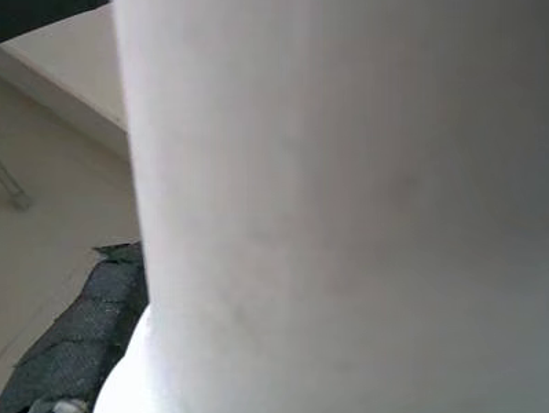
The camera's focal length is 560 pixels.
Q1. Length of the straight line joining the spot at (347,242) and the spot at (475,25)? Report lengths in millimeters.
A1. The vector from the spot at (347,242) to the spot at (475,25) has a length of 20 mm.

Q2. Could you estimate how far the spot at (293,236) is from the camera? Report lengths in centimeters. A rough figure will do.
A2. Measured from the camera, the spot at (293,236) is 5 cm away.

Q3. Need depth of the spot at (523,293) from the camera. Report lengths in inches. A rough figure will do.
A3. The distance between the lens and the spot at (523,293) is 2 in.

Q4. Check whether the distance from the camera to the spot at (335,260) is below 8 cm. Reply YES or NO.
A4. YES

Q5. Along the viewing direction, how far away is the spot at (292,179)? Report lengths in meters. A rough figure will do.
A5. The spot at (292,179) is at a depth of 0.05 m.

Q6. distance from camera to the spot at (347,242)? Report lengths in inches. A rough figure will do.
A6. The spot at (347,242) appears at a camera distance of 2 in.

